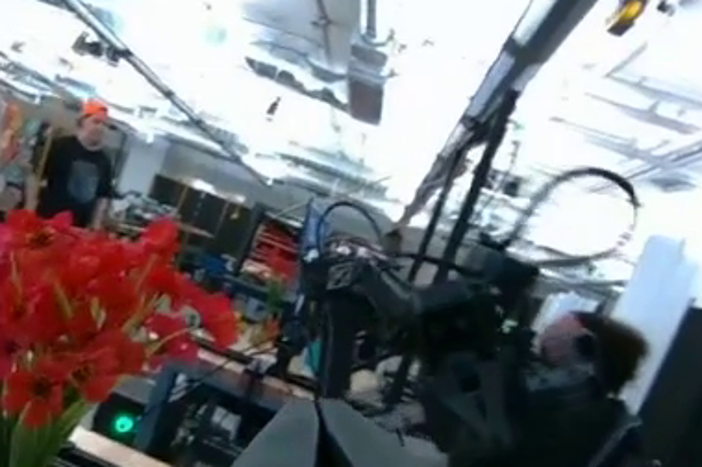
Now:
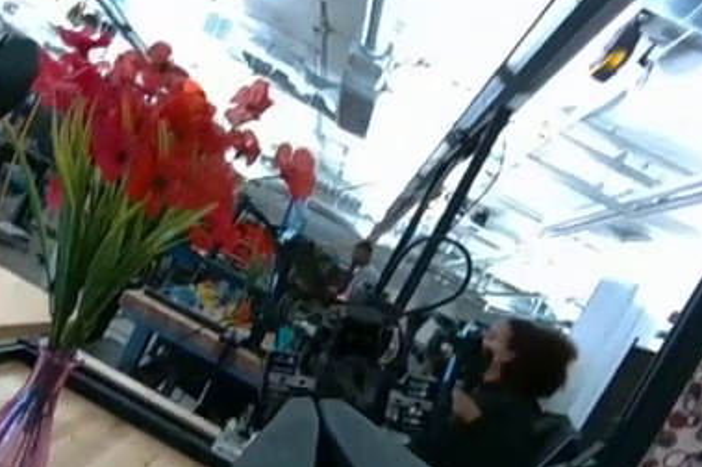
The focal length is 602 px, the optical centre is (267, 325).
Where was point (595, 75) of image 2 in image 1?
[611, 29]
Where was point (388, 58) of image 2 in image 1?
[391, 43]
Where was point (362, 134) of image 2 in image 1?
[376, 121]
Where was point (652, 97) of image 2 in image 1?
[678, 41]
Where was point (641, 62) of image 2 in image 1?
[661, 7]
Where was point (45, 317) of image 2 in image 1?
hidden
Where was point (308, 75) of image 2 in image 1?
[314, 70]
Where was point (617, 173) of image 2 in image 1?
[650, 124]
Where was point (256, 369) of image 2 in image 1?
[286, 397]
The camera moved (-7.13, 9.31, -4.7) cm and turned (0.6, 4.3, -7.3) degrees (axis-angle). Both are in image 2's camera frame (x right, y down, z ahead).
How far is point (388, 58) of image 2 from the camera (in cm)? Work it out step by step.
Same point in image 1: (391, 43)
Lens distortion: small
With the camera's turn undone = (391, 43) rotated by (-0.6, -4.3, 7.3) degrees = (378, 69)
Shift in y = 69 - 58 = 11 px
Pixels from centre = 69 - 325 = -256 px
Depth = (focal length × move down - pixels from centre × move ahead) / shift = (602 × 9.31 - (-256) × (-4.7)) / 11 = (5604.62 - 1203.2) / 11 = 4401.42 / 11 = 400.1 cm
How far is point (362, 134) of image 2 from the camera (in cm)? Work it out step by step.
Same point in image 1: (376, 121)
Lens distortion: small
With the camera's turn undone = (376, 121) rotated by (-0.6, -4.3, 7.3) degrees = (354, 143)
Shift in y = 143 - 134 = 9 px, too small to triangulate
Depth ≈ 479.6 cm
